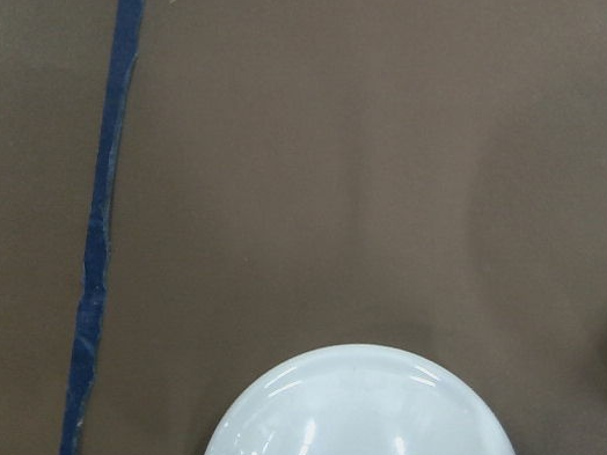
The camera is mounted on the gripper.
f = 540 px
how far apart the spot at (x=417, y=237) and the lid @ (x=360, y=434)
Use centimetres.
6.8 cm
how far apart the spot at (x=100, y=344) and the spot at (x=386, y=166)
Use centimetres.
11.9 cm
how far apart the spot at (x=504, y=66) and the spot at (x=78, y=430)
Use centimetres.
19.8 cm
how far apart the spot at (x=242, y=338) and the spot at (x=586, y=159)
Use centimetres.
13.5 cm
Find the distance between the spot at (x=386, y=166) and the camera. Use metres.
0.189 m
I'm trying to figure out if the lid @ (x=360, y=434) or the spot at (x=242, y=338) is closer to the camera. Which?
The lid @ (x=360, y=434)
